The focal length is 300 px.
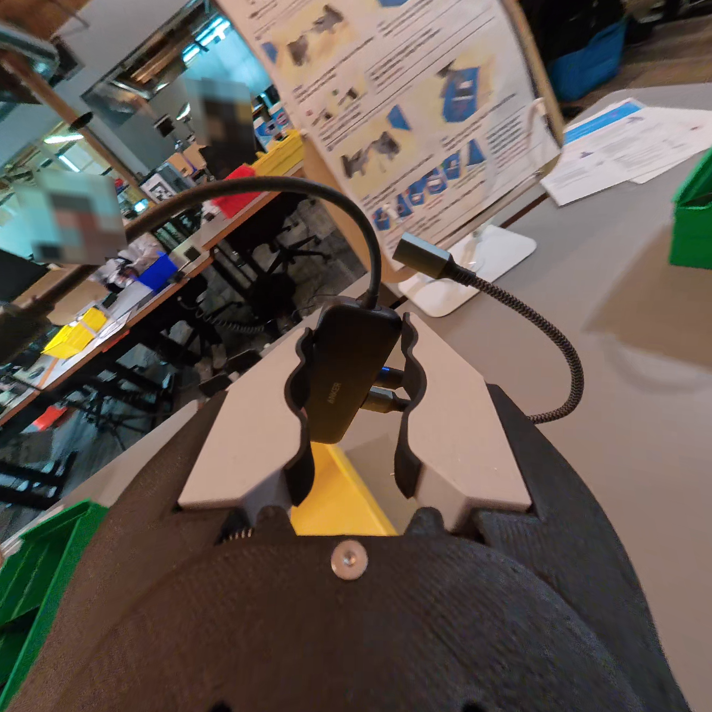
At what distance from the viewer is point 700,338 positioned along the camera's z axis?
0.343 metres

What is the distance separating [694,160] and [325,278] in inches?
79.26

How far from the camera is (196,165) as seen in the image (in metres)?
3.417

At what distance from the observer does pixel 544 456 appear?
7.3cm

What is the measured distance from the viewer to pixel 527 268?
0.520m

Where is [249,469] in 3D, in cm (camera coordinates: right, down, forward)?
(-2.5, 2.6, 6.9)

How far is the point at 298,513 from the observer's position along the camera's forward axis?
45.3 cm

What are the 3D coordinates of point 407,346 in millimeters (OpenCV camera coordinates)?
(22, -4, 132)

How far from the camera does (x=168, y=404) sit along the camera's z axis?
2345 millimetres

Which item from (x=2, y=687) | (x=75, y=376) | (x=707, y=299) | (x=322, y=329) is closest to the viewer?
(x=322, y=329)

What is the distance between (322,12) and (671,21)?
3374 mm

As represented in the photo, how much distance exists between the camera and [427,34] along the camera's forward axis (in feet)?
1.236

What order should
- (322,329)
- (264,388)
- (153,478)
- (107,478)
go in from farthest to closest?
1. (107,478)
2. (322,329)
3. (264,388)
4. (153,478)

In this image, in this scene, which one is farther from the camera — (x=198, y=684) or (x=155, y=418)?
(x=155, y=418)

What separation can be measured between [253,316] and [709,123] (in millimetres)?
2509

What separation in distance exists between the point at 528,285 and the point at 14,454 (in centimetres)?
376.1

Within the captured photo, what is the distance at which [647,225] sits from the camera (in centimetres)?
45.7

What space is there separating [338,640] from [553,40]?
9.859 feet

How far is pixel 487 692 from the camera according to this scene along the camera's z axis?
3.8 centimetres

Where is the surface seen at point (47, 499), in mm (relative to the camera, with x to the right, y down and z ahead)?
(-1106, 513, 1073)

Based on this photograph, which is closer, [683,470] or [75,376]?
[683,470]

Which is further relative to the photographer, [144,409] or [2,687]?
[144,409]

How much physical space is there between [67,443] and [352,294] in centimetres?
366.1
